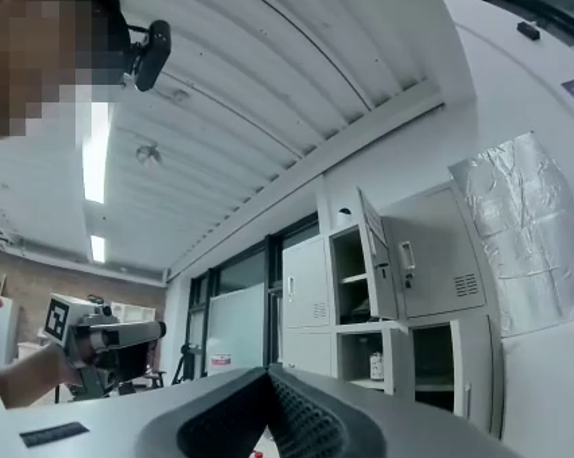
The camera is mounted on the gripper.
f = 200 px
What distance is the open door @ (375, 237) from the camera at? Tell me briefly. From the lens, the open door @ (375, 237) is about 627 millimetres away.
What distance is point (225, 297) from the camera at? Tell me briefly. From the lens, point (225, 297) is about 2982 millimetres away.
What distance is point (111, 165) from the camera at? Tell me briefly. From the lens, point (111, 165) is about 1662 millimetres away.
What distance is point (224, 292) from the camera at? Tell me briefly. From the lens, point (224, 292) is about 3171 millimetres away.
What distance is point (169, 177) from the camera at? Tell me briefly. From the lens, point (169, 177) is about 1977 millimetres away.
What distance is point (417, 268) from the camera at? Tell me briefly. From the lens, point (417, 268) is about 648 millimetres away.
